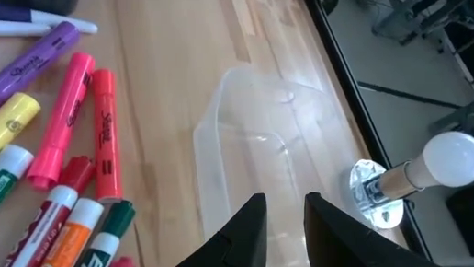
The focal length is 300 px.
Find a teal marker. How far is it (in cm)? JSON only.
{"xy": [99, 255], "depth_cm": 19.8}
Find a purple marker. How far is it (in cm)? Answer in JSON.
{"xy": [13, 78], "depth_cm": 21.5}
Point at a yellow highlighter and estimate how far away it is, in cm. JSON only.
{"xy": [11, 118], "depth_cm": 20.3}
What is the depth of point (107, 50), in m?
0.287
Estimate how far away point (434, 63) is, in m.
3.850
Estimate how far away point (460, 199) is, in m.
2.362
